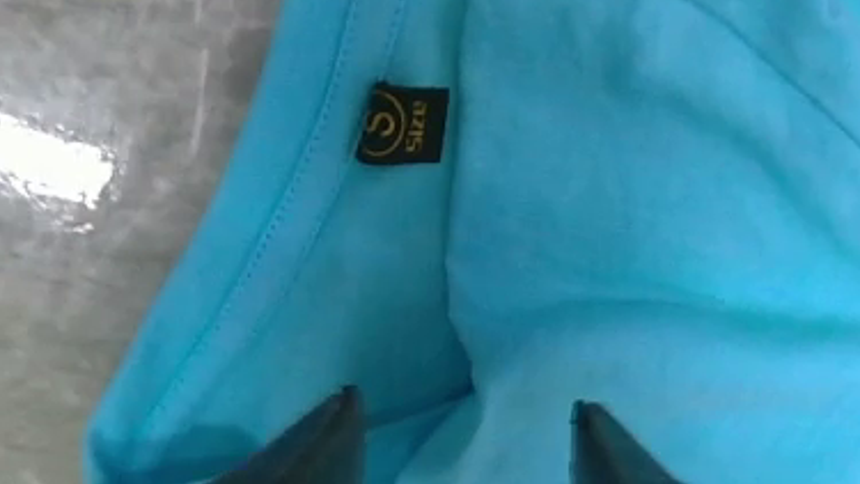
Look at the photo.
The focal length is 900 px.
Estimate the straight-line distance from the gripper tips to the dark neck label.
2.5 inches.
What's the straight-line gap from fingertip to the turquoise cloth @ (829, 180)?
4.4 inches.
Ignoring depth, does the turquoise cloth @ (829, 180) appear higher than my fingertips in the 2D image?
Yes.
